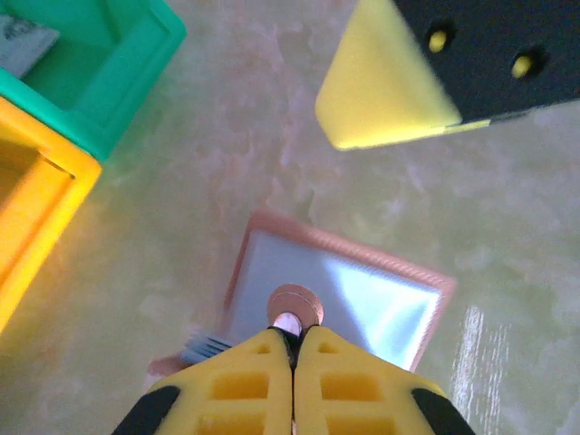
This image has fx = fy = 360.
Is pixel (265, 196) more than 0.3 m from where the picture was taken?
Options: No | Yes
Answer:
No
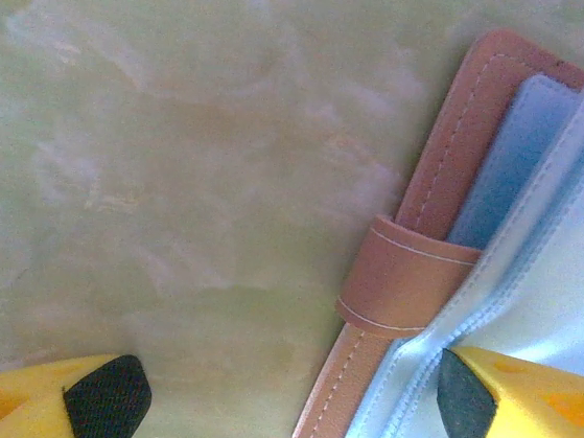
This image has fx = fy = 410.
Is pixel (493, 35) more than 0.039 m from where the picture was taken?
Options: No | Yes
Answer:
Yes
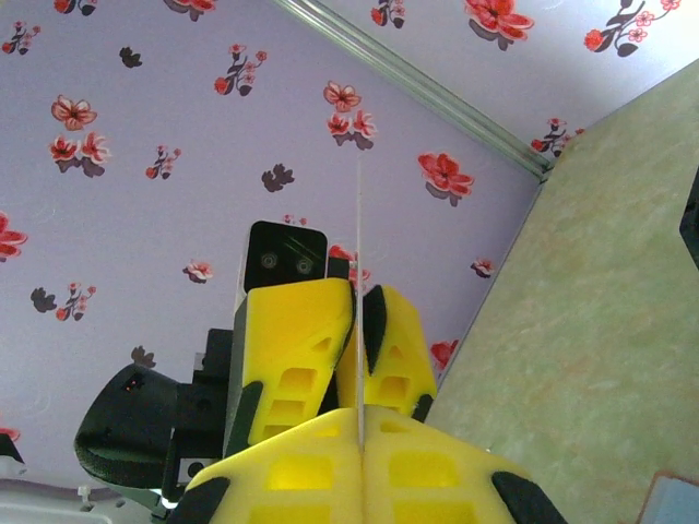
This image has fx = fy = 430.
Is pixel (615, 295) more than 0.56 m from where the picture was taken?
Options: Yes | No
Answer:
No
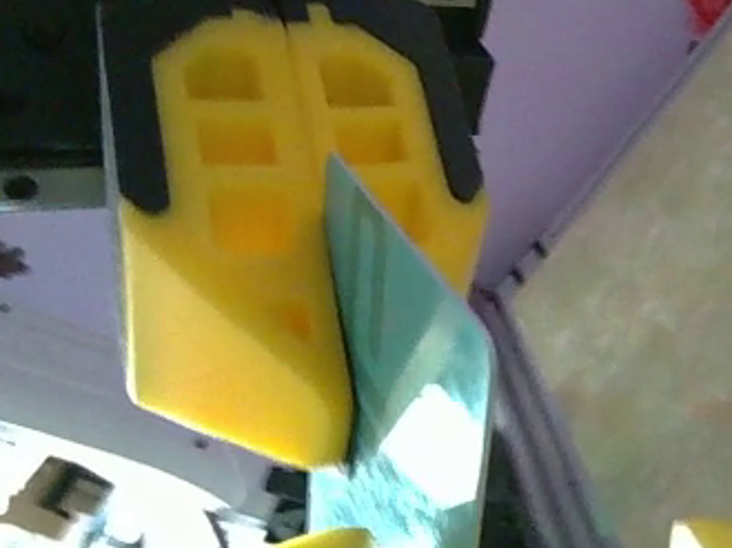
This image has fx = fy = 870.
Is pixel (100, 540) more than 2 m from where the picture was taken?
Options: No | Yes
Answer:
No
